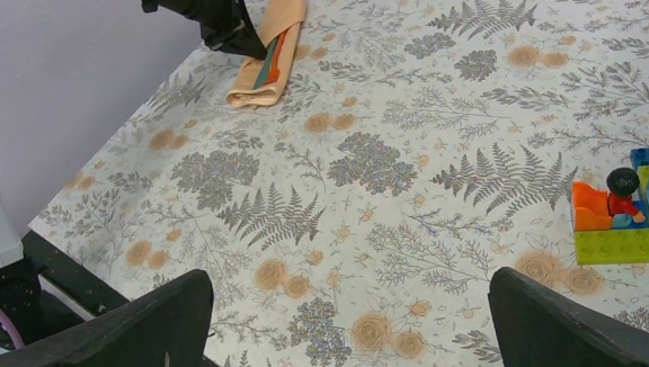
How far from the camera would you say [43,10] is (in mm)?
795

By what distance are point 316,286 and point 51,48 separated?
23.92 inches

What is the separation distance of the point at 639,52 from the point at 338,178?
0.39 m

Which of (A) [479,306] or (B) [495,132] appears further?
(B) [495,132]

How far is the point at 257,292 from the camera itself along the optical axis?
55.7 cm

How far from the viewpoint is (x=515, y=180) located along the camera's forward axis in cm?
52.3

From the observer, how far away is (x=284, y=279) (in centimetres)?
55.4

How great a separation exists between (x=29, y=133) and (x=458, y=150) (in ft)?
2.25

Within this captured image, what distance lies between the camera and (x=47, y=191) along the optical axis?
87.0cm

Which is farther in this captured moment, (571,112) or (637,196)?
(571,112)

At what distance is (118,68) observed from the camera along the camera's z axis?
2.993 ft

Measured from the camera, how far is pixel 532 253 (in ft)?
1.52

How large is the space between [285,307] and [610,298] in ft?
1.05

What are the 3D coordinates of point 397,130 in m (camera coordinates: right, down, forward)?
(0.095, -0.068, 0.634)

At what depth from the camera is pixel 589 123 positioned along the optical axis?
1.748 feet

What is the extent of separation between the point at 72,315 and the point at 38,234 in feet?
0.73

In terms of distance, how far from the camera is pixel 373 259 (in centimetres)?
52.8

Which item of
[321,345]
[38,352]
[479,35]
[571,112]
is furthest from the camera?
[479,35]

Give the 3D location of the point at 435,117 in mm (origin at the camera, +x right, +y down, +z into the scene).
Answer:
(143, -83, 623)

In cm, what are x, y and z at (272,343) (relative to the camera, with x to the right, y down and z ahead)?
(-5.5, 17.0, 50.9)

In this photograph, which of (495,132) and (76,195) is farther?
(76,195)

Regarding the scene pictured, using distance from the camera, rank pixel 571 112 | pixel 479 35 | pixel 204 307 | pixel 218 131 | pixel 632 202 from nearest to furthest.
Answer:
pixel 204 307
pixel 632 202
pixel 571 112
pixel 479 35
pixel 218 131

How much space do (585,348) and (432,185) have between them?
1.585 feet
